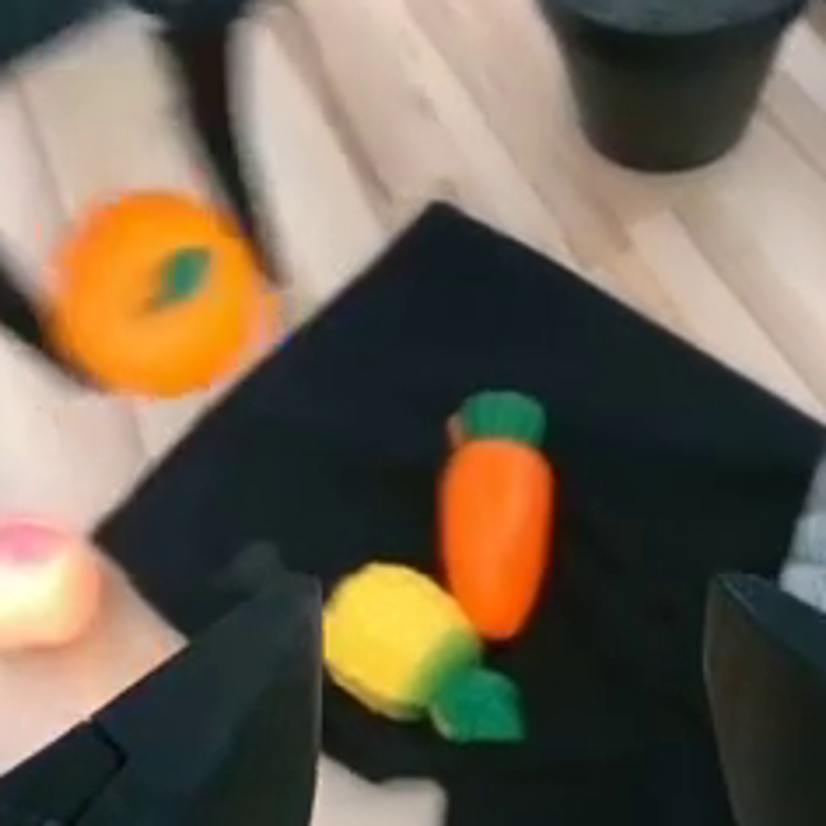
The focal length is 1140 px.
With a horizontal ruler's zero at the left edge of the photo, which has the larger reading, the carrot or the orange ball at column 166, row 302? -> the carrot
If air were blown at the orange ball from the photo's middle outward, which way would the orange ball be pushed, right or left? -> left
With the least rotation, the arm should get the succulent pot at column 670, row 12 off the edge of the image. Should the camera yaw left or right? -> left
